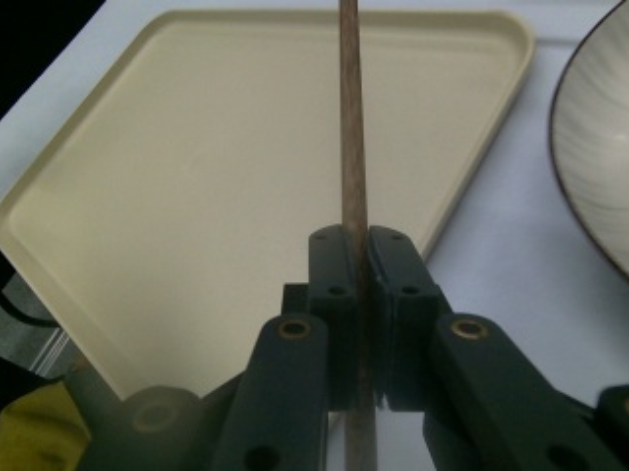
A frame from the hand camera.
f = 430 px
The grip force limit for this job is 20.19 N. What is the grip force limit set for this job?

20.19 N

Could you estimate how far the surface at (614, 360) is from the camera? Reply in plain English.

The range from the camera to the surface at (614, 360) is 14.1 centimetres.

Estimate depth: the chopstick at (350, 128). Reply in plain English.

Along the camera's viewing axis, the chopstick at (350, 128) is 12.1 centimetres out.

What's the camera's distance to the surface at (576, 40)? Reply in plain English.

From where the picture was taken, the surface at (576, 40) is about 20.5 centimetres away.

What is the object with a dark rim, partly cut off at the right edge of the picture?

A pale bowl or plate

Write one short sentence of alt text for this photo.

A dark robot gripper works above a table with a cream tray and a pale round dish.

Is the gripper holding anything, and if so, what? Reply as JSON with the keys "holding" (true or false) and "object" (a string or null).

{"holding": true, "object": "thin brown wooden stick"}

